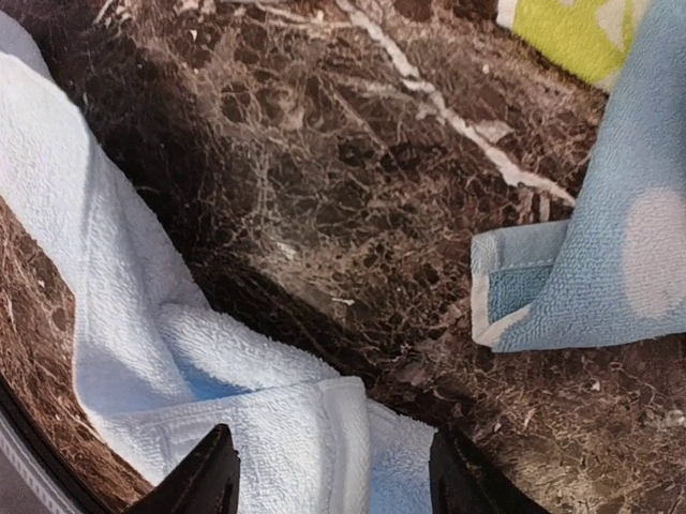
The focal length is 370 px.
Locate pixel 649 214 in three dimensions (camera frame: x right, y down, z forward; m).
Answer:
(0.107, -0.015, 0.092)

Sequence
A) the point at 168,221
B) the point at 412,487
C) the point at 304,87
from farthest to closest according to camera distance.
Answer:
the point at 168,221, the point at 304,87, the point at 412,487

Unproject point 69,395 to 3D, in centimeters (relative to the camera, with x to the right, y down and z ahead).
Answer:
(-18.1, 9.5, 19.5)

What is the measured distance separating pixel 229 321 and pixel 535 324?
103 mm

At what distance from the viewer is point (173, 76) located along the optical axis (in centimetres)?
14.9

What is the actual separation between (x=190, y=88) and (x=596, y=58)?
6.66 inches

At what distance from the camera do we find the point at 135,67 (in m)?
0.155

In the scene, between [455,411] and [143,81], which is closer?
[455,411]

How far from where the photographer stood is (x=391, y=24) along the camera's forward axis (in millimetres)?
123

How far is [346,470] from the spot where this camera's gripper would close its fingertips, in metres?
0.018

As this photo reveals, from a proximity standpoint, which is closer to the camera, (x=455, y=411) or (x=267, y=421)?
(x=267, y=421)

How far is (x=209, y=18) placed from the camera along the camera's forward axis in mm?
142

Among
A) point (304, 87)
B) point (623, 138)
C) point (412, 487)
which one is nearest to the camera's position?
point (623, 138)

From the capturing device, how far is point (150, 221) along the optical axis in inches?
5.24

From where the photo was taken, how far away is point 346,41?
12.8 centimetres

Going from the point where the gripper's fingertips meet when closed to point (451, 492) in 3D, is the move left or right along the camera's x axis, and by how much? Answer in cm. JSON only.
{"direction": "right", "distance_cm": 2.6}

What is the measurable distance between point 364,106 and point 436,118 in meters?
0.027

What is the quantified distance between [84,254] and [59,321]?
0.126 m

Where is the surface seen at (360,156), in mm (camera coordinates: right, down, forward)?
(10, -37, 132)

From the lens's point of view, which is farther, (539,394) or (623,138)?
(539,394)

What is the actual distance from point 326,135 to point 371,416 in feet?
0.342

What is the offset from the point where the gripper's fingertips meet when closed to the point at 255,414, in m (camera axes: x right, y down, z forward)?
(-0.026, 0.000, 0.018)

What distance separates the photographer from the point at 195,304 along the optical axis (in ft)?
0.460

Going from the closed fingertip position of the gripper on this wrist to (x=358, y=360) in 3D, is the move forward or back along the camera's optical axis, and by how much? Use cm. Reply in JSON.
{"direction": "forward", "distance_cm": 4.6}

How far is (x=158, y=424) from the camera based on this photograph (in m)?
0.102

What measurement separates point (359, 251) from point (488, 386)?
0.073 metres

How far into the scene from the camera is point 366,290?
136 millimetres
